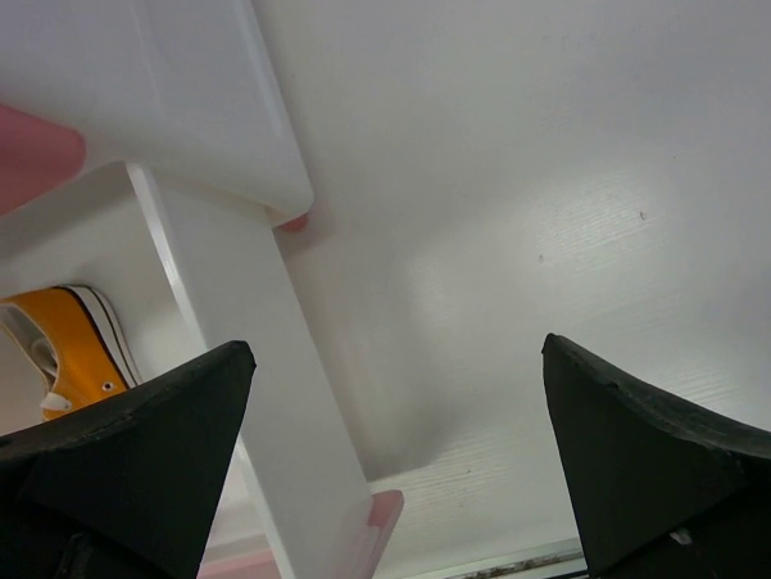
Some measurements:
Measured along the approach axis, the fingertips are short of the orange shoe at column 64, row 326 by 0.156 m.
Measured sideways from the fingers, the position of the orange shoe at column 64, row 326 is 0.277 m to the left.
